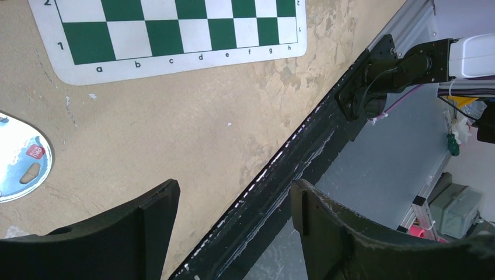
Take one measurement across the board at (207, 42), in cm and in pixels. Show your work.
True size ≈ 33.4 cm
Edge pixels: (43, 42), (306, 42)
Apparent size = 306 − 43 = 263 px
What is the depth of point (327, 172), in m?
0.486
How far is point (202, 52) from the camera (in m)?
0.309
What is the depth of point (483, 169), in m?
2.060
